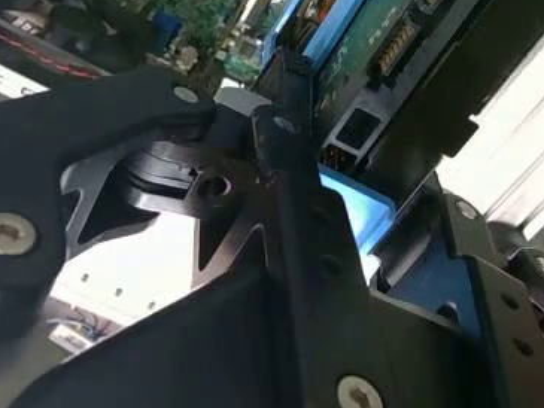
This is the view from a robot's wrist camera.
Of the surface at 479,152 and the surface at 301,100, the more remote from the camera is the surface at 479,152.
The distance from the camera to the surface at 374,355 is 7.2 cm.
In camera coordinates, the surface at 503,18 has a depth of 11.0 cm.
